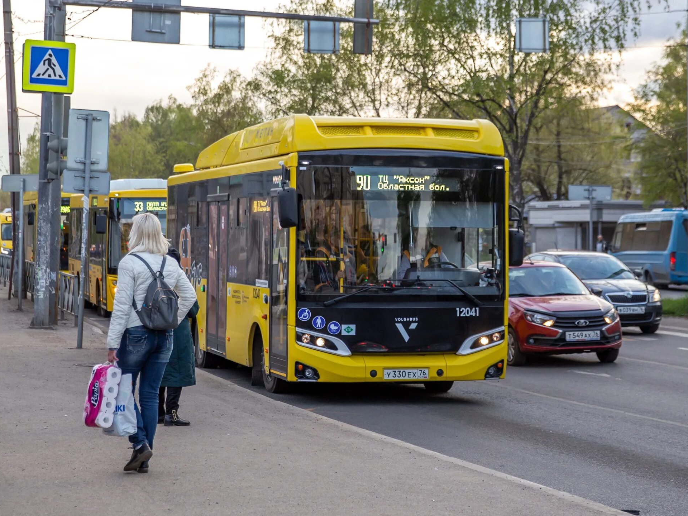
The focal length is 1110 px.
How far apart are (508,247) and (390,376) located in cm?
190

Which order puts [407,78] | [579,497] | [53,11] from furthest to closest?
[407,78]
[53,11]
[579,497]

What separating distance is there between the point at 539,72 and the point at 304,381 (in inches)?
1062

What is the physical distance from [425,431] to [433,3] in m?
28.7

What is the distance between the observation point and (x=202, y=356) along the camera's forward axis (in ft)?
50.3

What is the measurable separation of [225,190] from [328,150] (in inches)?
110

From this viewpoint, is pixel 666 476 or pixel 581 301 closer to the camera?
pixel 666 476

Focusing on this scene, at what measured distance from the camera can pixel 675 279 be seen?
131 feet

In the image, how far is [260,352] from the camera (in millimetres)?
12810

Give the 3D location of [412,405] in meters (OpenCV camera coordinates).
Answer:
(0.74, 1.58, 11.94)

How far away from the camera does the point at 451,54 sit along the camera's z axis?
37.1 m

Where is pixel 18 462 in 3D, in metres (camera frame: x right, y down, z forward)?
(-2.27, 1.42, 7.64)

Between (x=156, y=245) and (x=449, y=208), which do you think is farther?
(x=449, y=208)

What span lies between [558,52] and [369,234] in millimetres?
26095

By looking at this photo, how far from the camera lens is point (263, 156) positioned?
1269 centimetres

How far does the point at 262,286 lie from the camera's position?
12304 millimetres

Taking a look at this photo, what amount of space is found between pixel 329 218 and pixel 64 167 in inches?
298

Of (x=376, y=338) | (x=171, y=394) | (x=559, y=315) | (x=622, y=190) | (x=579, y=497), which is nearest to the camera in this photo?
(x=579, y=497)

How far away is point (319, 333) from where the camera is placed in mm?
11350

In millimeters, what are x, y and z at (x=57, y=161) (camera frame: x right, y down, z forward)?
(-4618, -1561, 17663)

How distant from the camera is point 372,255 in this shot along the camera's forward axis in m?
11.4

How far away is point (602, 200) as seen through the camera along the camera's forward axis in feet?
187

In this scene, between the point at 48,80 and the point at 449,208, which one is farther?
the point at 48,80
